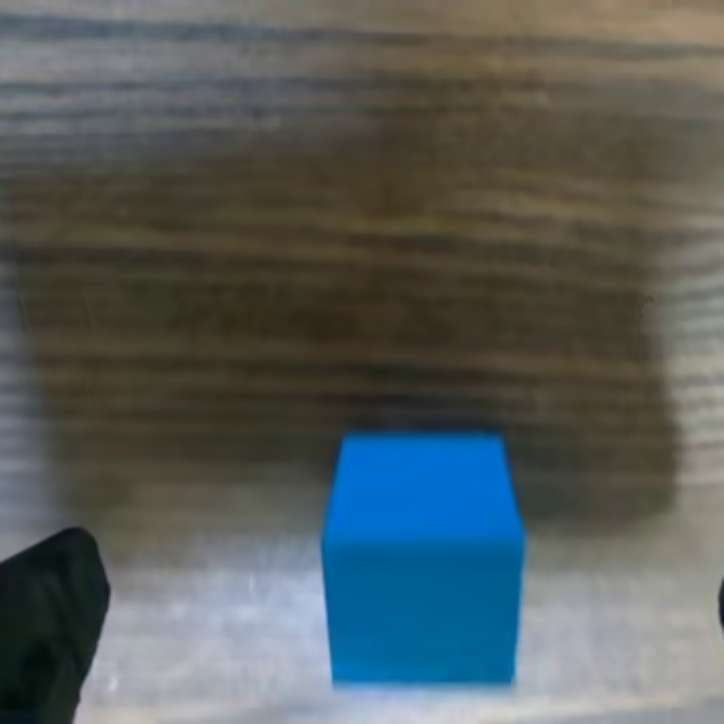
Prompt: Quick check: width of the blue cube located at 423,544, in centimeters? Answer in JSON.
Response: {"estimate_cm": 2.5}

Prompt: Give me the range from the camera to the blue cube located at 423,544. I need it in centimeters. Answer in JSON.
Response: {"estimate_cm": 8.2}

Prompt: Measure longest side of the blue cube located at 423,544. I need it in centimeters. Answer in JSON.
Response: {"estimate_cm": 3.6}

